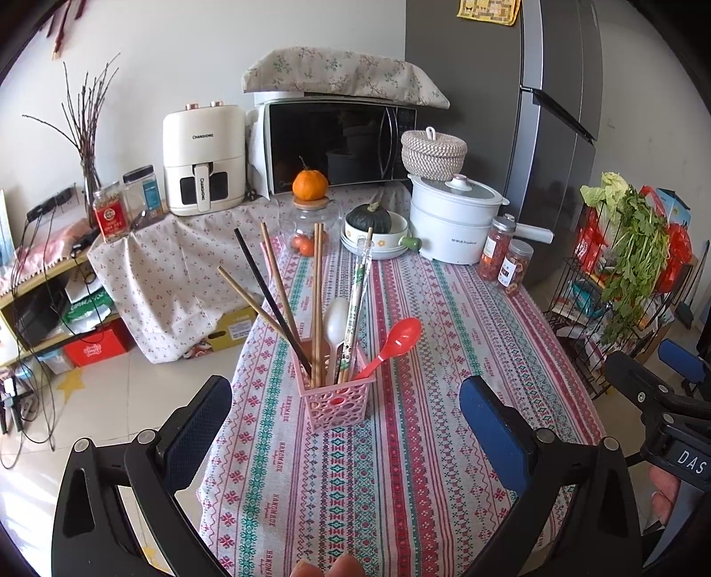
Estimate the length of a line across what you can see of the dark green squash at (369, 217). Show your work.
Actual span ≈ 10.4 cm
Opposite edges: (346, 217), (390, 217)
Span in the image = 390 - 346 = 44 px
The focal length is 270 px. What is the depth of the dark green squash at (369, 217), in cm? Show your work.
Depth = focal length × actual span / span in the image = 270 × 10.4 / 44 = 63.8 cm
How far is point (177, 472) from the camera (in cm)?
5.8
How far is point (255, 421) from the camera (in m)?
0.319
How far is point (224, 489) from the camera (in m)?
0.235
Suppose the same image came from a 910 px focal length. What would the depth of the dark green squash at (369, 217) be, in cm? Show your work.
Depth = focal length × actual span / span in the image = 910 × 10.4 / 44 = 215.1 cm
